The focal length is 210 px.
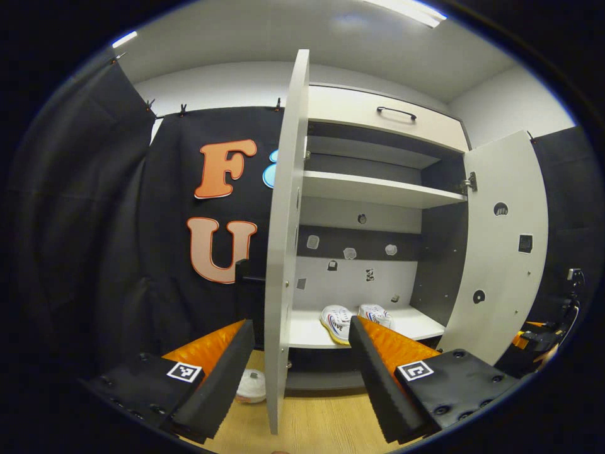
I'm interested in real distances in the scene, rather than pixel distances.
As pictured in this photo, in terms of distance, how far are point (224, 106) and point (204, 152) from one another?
0.406m

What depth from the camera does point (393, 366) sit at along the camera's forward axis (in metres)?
0.073

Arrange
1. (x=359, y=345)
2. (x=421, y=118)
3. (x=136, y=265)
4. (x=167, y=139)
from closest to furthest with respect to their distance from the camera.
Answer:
(x=359, y=345) < (x=421, y=118) < (x=136, y=265) < (x=167, y=139)

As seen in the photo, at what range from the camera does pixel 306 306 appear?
0.710m

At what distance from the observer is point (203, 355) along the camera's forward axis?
0.083 metres

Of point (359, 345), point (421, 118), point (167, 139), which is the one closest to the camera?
point (359, 345)

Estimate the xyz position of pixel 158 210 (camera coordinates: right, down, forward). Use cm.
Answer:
(-68.6, -9.3, 78.1)

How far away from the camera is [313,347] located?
1.445 ft

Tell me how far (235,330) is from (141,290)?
2.947 ft

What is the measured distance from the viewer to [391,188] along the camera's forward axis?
511mm

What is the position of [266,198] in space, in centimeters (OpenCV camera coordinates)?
(-15.8, -14.4, 87.4)

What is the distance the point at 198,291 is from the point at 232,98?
4.145 feet

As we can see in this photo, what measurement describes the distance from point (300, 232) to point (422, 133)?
575 mm

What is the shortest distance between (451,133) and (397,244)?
53.7 cm

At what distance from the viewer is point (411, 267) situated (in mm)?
740

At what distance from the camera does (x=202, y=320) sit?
812mm

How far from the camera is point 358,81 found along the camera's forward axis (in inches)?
40.66

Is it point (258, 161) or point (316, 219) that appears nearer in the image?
point (316, 219)

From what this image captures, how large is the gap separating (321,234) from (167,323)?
35.18 inches

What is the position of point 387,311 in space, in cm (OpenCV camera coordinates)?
(33.9, 37.6, 68.3)

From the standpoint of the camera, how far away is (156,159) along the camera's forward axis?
794mm

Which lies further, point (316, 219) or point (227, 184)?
point (227, 184)
